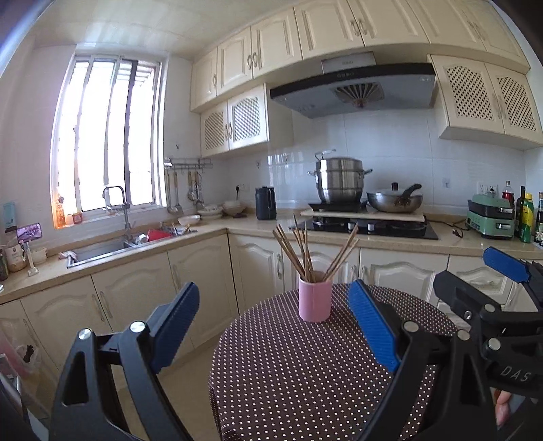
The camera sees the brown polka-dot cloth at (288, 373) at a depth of 32.5 centimetres.
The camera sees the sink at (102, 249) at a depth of 100.1 centimetres.
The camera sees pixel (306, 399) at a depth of 26.2 centimetres.
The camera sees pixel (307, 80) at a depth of 87.4 centimetres.
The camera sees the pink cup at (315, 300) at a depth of 46.4 centimetres.
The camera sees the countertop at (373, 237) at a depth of 83.5 centimetres.
